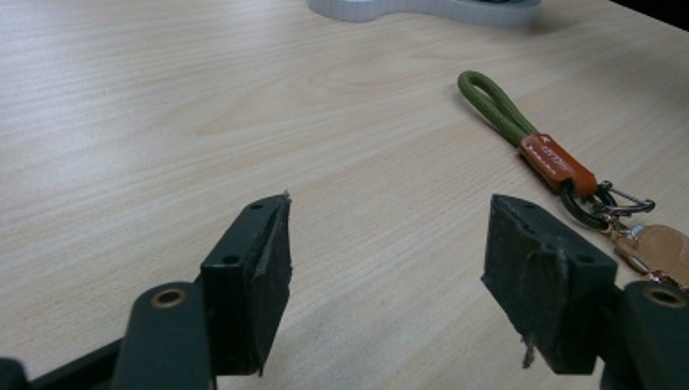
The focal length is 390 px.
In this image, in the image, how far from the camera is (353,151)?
0.187 meters

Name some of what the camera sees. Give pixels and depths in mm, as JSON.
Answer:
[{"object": "brown leather charm", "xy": [553, 154], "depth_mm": 187}]

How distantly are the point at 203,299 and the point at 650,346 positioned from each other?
6.8 centimetres

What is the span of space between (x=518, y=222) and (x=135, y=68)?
20.9 centimetres

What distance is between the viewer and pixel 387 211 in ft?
0.532

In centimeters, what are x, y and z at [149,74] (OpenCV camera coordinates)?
(-10.3, -6.4, 20.9)

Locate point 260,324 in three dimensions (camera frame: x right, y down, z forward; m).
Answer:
(-0.016, 0.024, 0.074)

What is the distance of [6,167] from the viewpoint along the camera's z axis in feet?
0.495

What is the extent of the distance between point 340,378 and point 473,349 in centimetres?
4.5

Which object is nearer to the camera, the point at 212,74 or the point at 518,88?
the point at 212,74

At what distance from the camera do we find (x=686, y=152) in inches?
9.16

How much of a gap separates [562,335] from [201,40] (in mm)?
248

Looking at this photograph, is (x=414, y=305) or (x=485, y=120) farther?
(x=485, y=120)

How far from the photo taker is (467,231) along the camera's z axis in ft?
0.528

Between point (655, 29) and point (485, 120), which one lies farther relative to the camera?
point (655, 29)

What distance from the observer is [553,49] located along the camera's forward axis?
12.62 inches

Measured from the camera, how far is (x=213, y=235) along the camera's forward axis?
14.2cm

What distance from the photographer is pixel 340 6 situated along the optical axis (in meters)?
0.290
